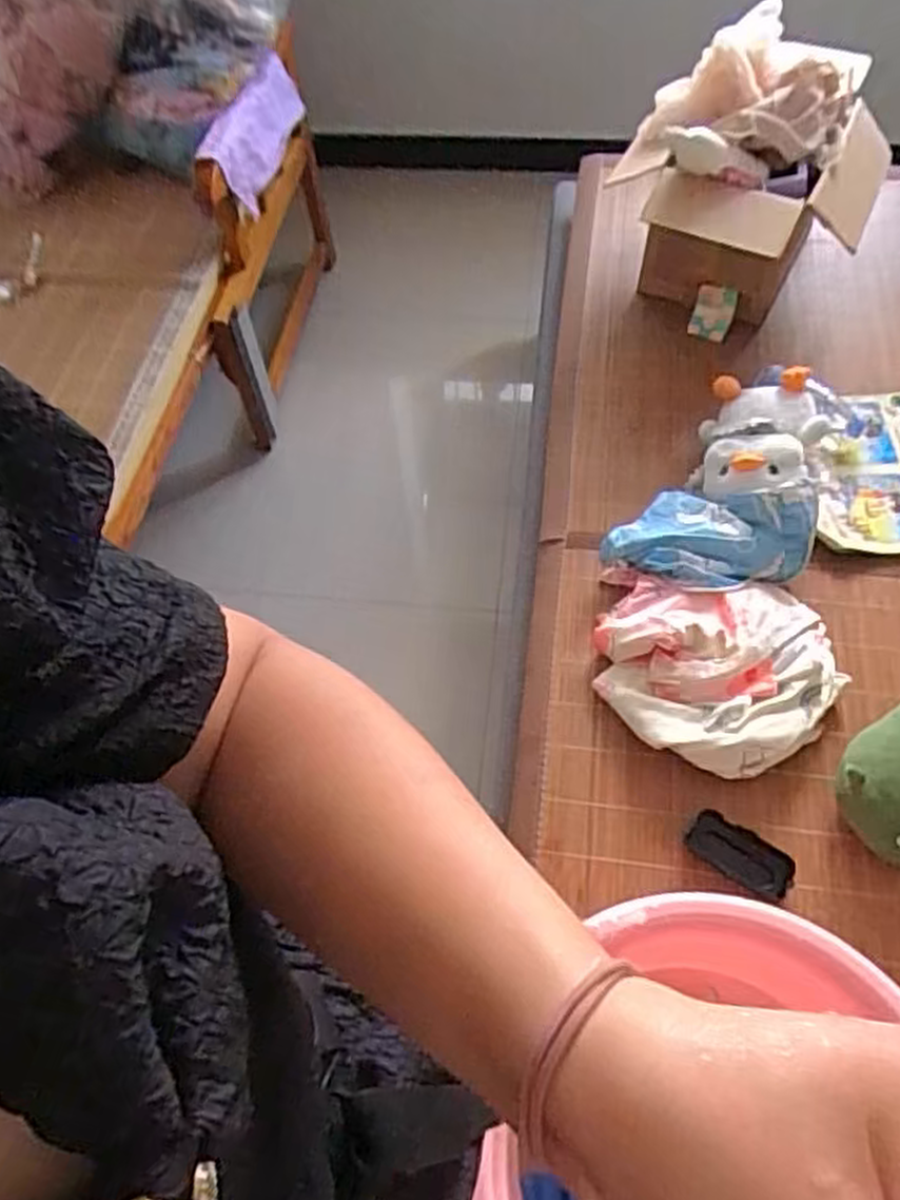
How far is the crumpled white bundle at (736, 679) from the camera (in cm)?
98.2
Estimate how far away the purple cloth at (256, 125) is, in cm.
157.1
